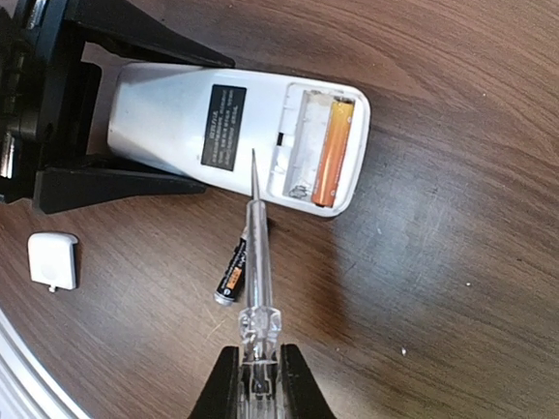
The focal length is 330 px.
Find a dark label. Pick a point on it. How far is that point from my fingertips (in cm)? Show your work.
Where the fingertips would meet: at (259, 360), depth: about 9.2 cm
Dark label: at (226, 104), depth: about 13.9 cm
Ahead = object depth - fingertip depth = 13.9 - 9.2 = 4.7 cm
Right of the fingertips: about -1.3 cm
Down from the fingertips: about -9.0 cm
Distance = sqrt(ahead^2 + right^2 + down^2) = sqrt(4.7^2 + (-1.3)^2 + (-9.0)^2) = 10.2 cm
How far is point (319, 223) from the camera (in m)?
0.15
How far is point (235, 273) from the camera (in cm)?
14.8
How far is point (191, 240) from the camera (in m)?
0.17
